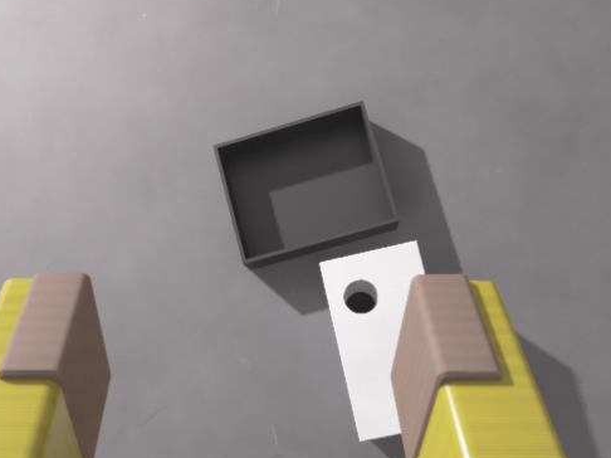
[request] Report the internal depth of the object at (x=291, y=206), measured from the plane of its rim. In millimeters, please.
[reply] 21
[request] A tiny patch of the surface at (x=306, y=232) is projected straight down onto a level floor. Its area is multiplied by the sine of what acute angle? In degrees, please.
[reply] 90
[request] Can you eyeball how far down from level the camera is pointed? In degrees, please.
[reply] 78
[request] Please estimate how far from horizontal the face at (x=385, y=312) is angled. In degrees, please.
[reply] 0
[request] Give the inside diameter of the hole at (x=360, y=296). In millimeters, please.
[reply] 15
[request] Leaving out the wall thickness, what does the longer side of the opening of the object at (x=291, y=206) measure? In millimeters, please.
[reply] 77
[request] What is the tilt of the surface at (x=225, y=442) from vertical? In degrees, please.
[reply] 90
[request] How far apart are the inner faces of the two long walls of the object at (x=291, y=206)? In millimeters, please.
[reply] 61
